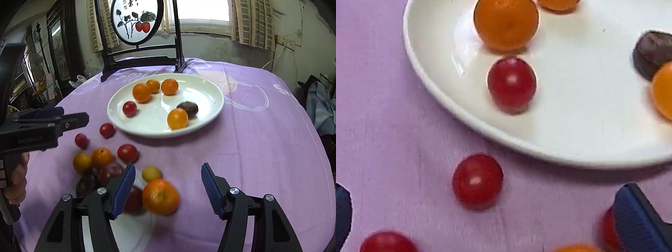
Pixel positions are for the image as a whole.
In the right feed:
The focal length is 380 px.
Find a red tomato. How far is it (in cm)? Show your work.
Location: (512, 83)
Edge pixels: (498, 109), (523, 60)
Size in the image = sqrt((523 - 498)^2 + (109 - 60)^2) = 55 px
True size ≈ 3.3 cm
Distance from the camera = focal length * true size / size in the image = 380 * 3.3 / 55 = 22.8 cm
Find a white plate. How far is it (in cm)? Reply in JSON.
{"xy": [611, 140], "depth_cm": 22.3}
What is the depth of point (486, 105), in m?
0.240
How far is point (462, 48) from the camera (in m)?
0.278
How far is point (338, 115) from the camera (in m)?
0.245
